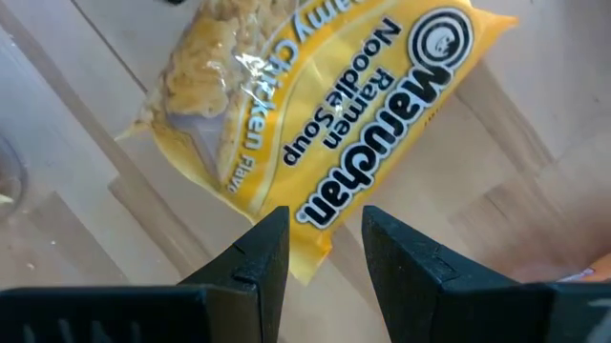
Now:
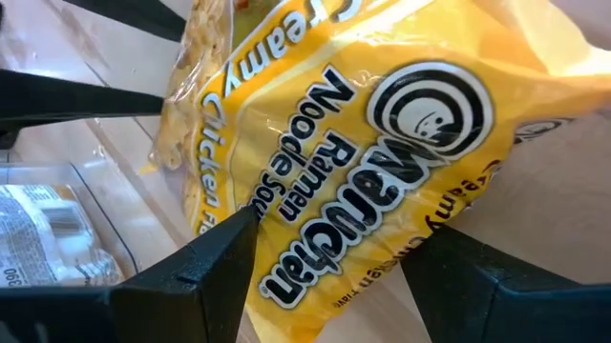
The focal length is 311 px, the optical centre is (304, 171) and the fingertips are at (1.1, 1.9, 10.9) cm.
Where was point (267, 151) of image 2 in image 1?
[324, 88]
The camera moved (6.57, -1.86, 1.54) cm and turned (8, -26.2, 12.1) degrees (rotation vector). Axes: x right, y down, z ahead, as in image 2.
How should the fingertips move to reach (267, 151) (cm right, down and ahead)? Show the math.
Match in image 1: (324, 88)
Lens distortion: small
Without the rotation = (324, 88) rotated by (-8, 26.2, -12.1) degrees = (462, 107)
Shift in x = 462 − 267 = 195 px
Pixels from centre = 462 − 304 = 158 px
Depth = (focal length × move right − pixels from centre × move ahead) ÷ shift = (311 × 6.57 − 158 × 1.54) ÷ 195 = (2043.27 − 243.32) ÷ 195 = 1799.95 ÷ 195 = 9.2 cm
Right of the camera = (x − centre x) × depth ÷ focal length = (267 − 304) × 9.2 ÷ 311 = -1.1 cm
Down from the camera = (y − centre y) × depth ÷ focal length = (151 − 171) × 9.2 ÷ 311 = -0.6 cm
Offset = (right, down, depth) − fingertips = (-1.1, -0.6, 9.2) − (1.1, 1.9, 10.9) = (-2.2, -2.5, -1.7) cm
If I closed now, would that point be between the fingertips? no
